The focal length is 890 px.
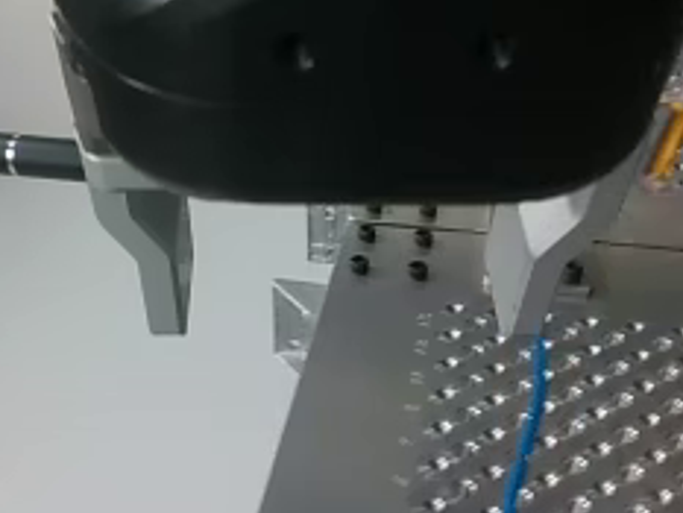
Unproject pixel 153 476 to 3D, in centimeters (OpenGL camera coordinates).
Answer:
(-27.3, -32.0, -127.6)

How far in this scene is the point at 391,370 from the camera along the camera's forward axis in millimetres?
388

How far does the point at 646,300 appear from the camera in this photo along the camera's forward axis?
432 millimetres

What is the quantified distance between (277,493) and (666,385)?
17.2 centimetres

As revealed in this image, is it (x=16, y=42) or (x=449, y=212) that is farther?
(x=16, y=42)

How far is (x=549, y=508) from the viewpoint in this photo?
327 millimetres

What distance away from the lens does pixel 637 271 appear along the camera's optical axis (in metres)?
0.452

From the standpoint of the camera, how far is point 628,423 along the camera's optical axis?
1.196ft

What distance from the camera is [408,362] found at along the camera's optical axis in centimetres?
39.3

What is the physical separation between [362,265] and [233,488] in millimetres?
894

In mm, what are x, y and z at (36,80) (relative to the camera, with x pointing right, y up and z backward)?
(-626, 362, -1801)

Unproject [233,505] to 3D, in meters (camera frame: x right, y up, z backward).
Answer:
(-0.152, -0.350, -1.238)

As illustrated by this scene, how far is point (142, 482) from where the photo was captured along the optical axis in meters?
1.269

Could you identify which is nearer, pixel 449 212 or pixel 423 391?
pixel 423 391

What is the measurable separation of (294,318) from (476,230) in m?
0.110

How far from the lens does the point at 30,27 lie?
1.737m

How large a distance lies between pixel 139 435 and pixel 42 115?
83.1cm

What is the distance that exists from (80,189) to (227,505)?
933mm

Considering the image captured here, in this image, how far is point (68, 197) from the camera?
188.6cm

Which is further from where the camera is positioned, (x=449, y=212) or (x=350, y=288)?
(x=449, y=212)

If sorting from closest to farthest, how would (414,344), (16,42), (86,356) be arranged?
(414,344)
(86,356)
(16,42)

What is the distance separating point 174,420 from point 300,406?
1.046m

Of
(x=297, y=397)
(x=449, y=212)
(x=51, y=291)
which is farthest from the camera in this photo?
(x=51, y=291)
